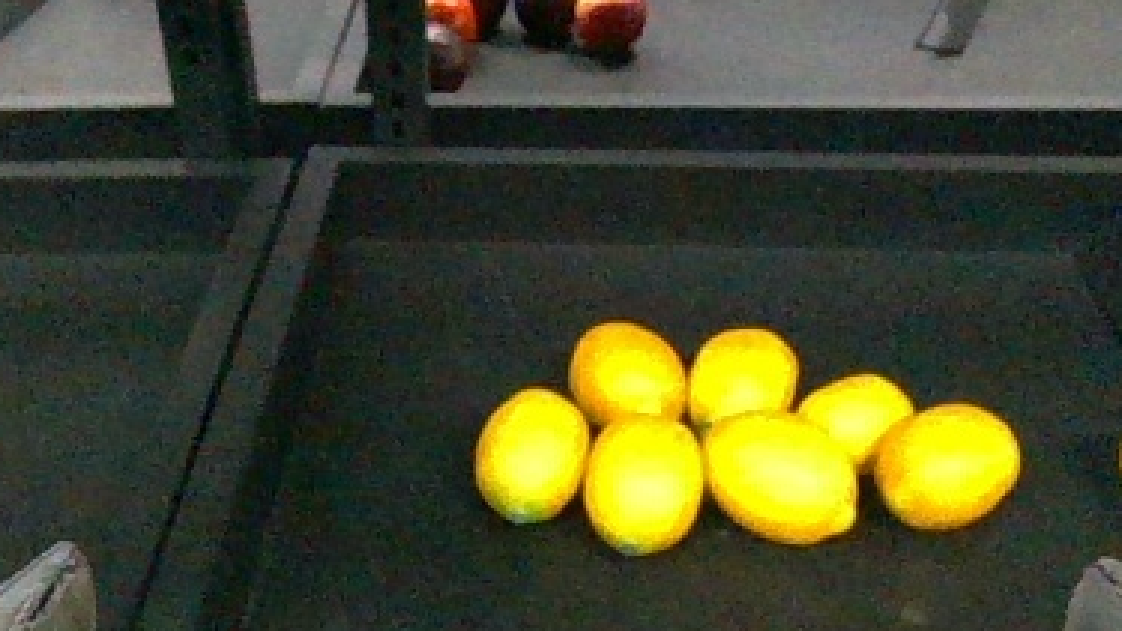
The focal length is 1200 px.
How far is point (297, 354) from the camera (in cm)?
77.3
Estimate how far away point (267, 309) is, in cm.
76.6
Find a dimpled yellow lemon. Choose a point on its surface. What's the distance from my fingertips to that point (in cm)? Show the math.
Where the fingertips would meet: pixel (576, 598), depth ≈ 10.0 cm
Dimpled yellow lemon: pixel (623, 369), depth ≈ 72.1 cm
Forward = object depth - fingertip depth = 72.1 - 10.0 = 62.1 cm
Right of the fingertips ≈ 7.7 cm
Down from the fingertips ≈ 0.1 cm
Total distance = √(forward² + right² + down²) = √(62.1² + 7.7² + 0.1²) = 62.6 cm
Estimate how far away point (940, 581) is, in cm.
64.1
